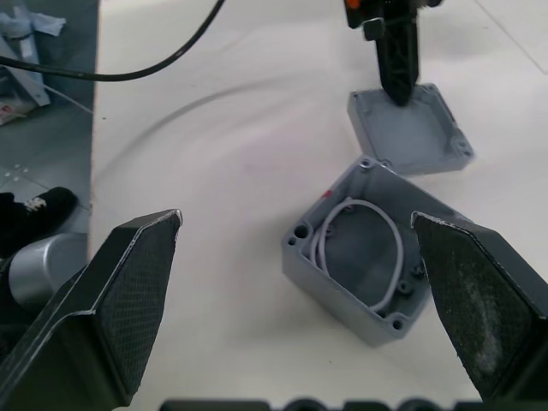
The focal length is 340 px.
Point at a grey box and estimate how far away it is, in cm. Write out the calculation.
Location: (415, 139)
Edge pixels: (357, 136), (457, 125)
Span in the image = √((457 - 357)² + (136 - 125)²) = 101 px
Physical span ≈ 7.1 cm
Depth = focal length × physical span / span in the image = 340 × 7.1 / 101 = 23.9 cm
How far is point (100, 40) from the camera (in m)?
0.330
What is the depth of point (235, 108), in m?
0.276
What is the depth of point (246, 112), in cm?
27.3
